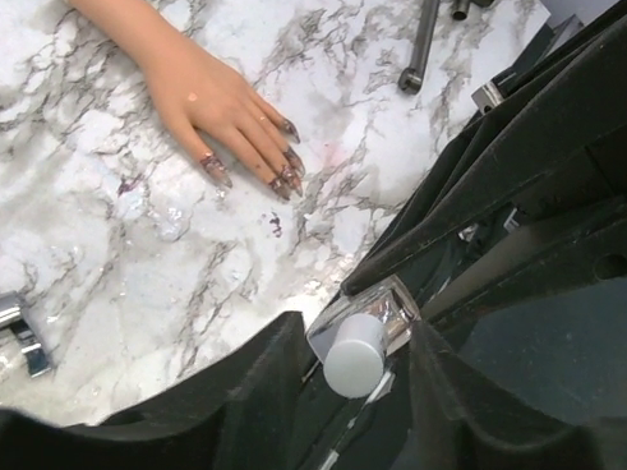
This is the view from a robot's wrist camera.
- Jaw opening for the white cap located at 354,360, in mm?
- 14 millimeters
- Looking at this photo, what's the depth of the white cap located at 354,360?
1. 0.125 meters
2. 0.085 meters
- 1
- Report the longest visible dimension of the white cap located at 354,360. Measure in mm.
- 23 millimeters
